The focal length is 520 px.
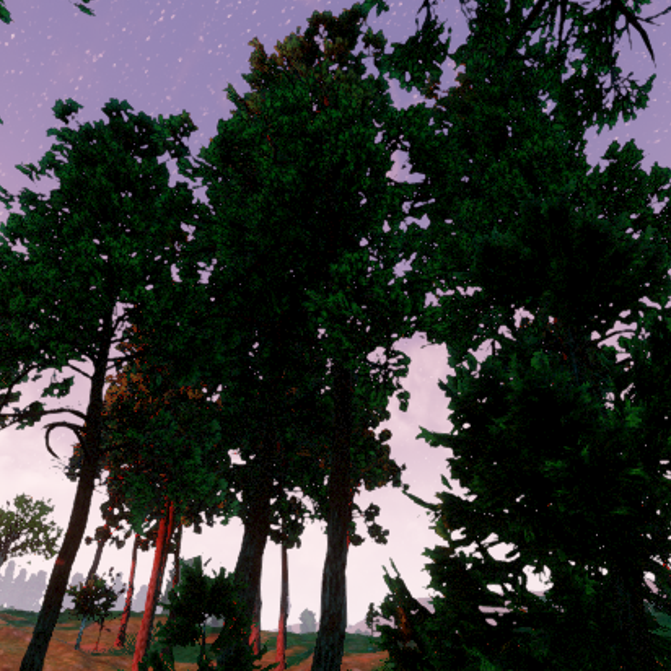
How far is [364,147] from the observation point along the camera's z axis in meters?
15.6

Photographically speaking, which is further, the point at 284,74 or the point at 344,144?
the point at 284,74

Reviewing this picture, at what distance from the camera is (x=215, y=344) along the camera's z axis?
18052 millimetres

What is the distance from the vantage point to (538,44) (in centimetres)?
1272

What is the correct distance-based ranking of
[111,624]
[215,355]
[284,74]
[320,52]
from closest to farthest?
[215,355] → [284,74] → [320,52] → [111,624]

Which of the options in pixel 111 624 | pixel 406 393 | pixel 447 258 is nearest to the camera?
pixel 447 258

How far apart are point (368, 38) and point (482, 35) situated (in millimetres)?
12045

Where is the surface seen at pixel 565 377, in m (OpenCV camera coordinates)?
(2.24, 0.40, 4.75)

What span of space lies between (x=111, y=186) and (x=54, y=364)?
20.2ft

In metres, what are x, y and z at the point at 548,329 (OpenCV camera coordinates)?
(18.58, -0.45, 43.09)

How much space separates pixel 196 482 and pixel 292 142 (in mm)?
10863

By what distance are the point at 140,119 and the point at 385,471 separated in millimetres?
29923

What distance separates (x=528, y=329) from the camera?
15599 mm

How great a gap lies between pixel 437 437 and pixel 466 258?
8.35 m

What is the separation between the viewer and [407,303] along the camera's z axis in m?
13.0

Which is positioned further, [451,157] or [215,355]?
[215,355]

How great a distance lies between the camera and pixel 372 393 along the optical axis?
14268 millimetres

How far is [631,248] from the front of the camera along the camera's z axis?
6.00 metres

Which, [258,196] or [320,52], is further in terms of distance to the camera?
[320,52]

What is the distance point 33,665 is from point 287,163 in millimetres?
17317

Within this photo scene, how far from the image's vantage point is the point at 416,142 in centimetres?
1592

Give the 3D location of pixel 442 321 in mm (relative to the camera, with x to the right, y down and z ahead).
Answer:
(2609, -303, 12163)

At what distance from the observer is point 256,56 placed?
68.0ft
